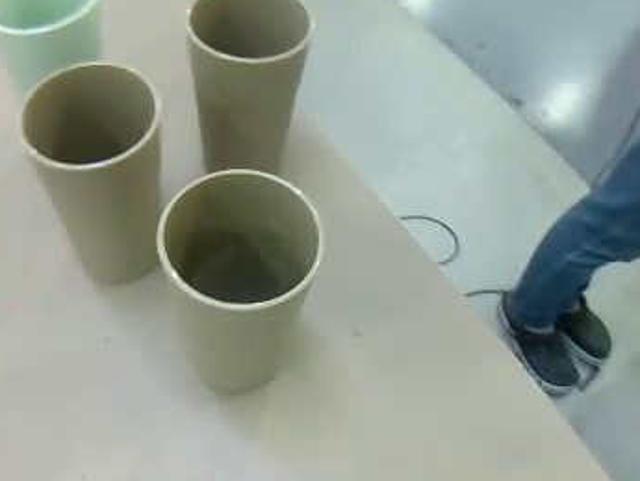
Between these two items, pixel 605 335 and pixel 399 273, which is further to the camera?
pixel 605 335

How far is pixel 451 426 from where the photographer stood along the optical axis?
473 millimetres

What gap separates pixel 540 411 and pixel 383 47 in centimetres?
166.4

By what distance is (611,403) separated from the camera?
1.47 metres

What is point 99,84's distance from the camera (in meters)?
0.41

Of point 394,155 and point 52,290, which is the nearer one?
point 52,290

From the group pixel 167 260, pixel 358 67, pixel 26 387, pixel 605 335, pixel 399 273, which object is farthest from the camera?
pixel 358 67

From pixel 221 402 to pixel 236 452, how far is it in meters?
0.04

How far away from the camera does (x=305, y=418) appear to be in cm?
46.2

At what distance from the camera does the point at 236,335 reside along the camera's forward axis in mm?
355

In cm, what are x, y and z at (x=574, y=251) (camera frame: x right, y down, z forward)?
(47.5, 1.3, 118.3)

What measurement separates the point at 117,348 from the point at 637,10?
2.56 m

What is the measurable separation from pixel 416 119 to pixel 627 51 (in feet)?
3.25

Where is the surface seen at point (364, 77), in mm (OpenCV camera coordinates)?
(131, -478, 1905)

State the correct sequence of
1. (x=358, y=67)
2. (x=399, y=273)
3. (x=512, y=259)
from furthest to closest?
1. (x=358, y=67)
2. (x=512, y=259)
3. (x=399, y=273)

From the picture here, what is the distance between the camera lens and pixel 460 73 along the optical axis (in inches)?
77.69

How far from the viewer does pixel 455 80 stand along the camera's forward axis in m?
1.95

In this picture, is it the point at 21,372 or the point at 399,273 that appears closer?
the point at 21,372

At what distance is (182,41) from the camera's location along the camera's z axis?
2.118 ft

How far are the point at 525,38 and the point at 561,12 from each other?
0.883 ft

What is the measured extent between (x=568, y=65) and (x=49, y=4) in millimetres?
1961

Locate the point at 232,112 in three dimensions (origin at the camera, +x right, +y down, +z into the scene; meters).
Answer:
(-0.061, -0.092, 0.464)

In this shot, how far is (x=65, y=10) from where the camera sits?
0.48 meters
